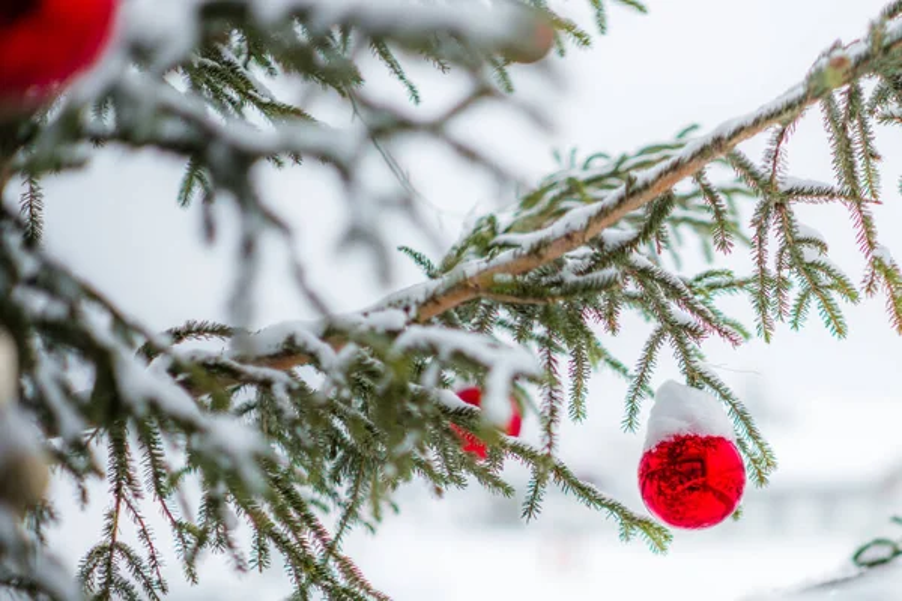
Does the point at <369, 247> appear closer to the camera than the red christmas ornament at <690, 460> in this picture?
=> yes
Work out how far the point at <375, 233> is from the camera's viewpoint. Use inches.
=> 25.4 inches
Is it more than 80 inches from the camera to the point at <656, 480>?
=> no
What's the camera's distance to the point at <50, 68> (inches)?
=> 22.6 inches
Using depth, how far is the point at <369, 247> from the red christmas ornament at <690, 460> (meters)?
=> 0.384 meters
